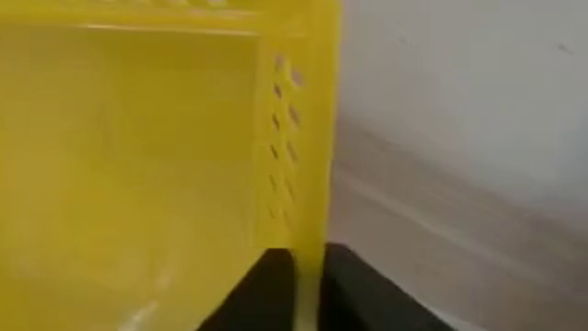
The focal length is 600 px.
distance from camera to the spot at pixel (x=394, y=223)? Answer in cm. Round it. Say it as you would aloud.
Seventeen centimetres.
distance from camera to the yellow basket at (x=15, y=168)? Answer in cm. Round it. Say it as you would aloud.
Sixteen centimetres.
distance from camera to the spot at pixel (x=201, y=142)? Answer in cm. Round it. Say it as you would aloud.
Sixteen centimetres.
distance from camera to the spot at pixel (x=383, y=111)? Answer in cm. Round it. Say it as you would aloud.
Fifteen centimetres.
distance from camera to the spot at pixel (x=456, y=256)? Answer in cm. Round it. Say it as you would aloud.
Seventeen centimetres.
